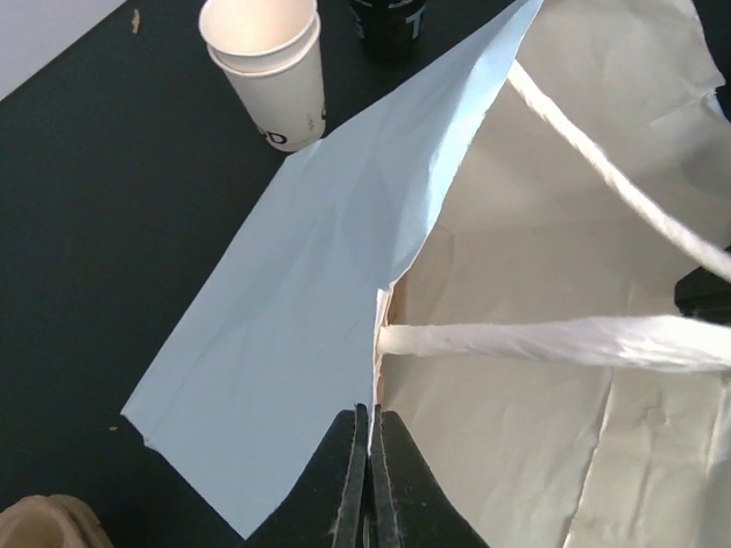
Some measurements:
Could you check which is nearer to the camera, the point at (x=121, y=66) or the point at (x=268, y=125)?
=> The point at (x=268, y=125).
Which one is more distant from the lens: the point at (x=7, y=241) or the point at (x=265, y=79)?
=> The point at (x=7, y=241).
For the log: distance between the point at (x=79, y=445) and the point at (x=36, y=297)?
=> 14.2 cm.
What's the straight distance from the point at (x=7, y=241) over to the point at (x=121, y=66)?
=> 22.4 cm.
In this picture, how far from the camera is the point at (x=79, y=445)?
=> 34.9 cm.
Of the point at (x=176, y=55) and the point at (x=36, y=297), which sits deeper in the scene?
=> The point at (x=176, y=55).
